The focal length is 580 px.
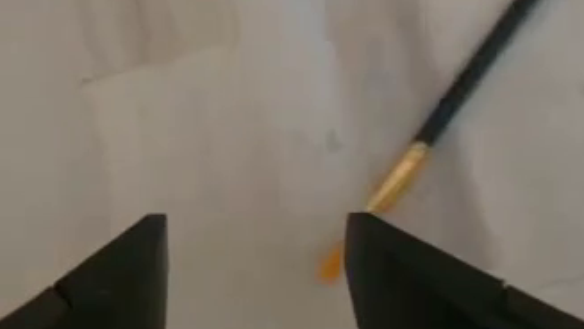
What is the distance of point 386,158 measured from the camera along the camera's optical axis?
0.155 m

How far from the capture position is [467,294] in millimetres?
77

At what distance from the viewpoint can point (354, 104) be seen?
6.14 inches

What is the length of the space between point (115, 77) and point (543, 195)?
0.115 m

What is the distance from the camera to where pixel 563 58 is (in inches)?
6.05

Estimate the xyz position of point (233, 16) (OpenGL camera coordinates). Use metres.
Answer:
(-0.017, 0.041, -0.159)

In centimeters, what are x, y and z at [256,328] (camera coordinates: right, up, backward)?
(-1.0, -4.3, -15.5)

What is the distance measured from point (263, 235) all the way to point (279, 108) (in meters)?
0.034

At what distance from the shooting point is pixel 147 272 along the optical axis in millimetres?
81

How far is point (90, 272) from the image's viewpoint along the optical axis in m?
0.076

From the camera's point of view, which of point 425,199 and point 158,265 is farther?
point 425,199

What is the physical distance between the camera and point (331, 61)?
0.157 metres

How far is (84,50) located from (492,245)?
121mm

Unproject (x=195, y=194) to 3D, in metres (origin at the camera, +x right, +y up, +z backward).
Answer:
(-0.027, -0.008, -0.158)

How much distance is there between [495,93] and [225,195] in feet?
0.240

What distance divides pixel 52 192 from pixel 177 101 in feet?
0.148

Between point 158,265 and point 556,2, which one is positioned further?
point 556,2

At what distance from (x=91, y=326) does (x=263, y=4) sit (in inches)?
4.54

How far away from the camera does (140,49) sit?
0.160 meters

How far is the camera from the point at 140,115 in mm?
159
